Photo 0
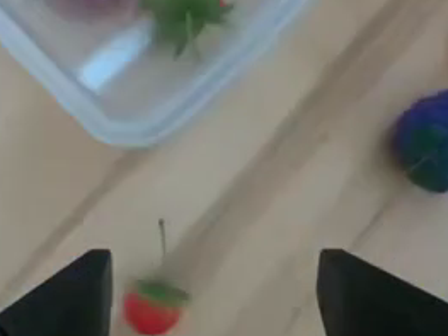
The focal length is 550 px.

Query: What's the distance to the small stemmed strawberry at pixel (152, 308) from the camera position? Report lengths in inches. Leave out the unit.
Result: 9.4
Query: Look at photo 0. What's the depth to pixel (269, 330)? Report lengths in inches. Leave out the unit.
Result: 10.9
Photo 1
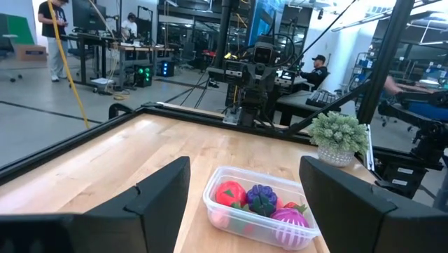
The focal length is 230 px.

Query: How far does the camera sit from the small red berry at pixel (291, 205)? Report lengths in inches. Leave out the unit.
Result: 14.4
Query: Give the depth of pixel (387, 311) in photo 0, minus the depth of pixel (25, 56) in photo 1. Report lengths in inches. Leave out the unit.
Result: -157.1
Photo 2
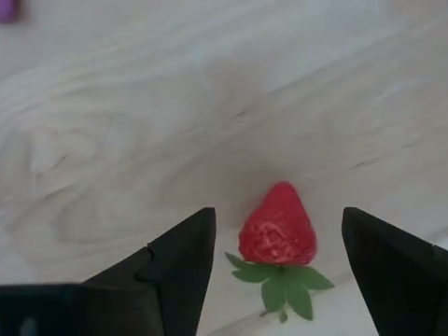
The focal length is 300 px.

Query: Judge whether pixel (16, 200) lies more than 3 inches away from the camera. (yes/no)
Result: yes
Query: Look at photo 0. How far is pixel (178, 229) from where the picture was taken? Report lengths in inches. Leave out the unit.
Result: 10.3
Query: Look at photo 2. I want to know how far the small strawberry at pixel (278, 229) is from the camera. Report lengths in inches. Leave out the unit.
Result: 4.2
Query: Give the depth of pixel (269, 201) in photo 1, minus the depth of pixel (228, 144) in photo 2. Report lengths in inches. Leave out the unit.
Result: 8.2
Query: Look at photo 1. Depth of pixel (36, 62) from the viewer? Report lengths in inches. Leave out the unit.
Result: 166.3
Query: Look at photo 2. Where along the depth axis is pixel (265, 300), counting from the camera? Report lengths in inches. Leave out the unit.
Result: 5.7
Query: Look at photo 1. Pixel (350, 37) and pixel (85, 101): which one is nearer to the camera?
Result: pixel (85, 101)
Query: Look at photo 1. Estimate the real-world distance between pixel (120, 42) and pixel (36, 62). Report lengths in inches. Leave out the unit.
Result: 77.4
